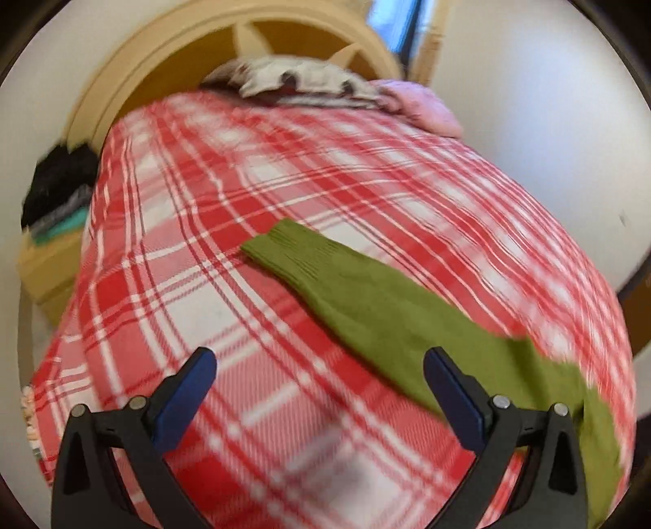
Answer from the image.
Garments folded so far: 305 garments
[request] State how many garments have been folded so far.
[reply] So far, 305 garments have been folded.
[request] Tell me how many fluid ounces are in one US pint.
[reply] There are 16 US fluid ounces in one US pint.
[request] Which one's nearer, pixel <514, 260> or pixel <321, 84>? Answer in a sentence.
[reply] Comparing pixel <514, 260> and pixel <321, 84>, the smaller distance from the camera belongs to pixel <514, 260>.
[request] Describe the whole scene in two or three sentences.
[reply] A bed with a curved wooden headboard is covered in a red and white plaid cover, with pillows at its far end. A green knit item lies across the bed, and a pile of folded cloth sits on a wooden surface to the left. Two dark gripper fingers reach in from the bottom of the view.
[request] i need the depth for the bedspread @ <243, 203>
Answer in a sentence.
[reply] The bedspread @ <243, 203> sits 260 millimeters from the camera.
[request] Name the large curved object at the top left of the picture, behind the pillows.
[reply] A wooden headboard
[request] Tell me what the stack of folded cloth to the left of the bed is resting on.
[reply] The stack of folded cloth is resting on a light wooden piece of furniture beside the bed.
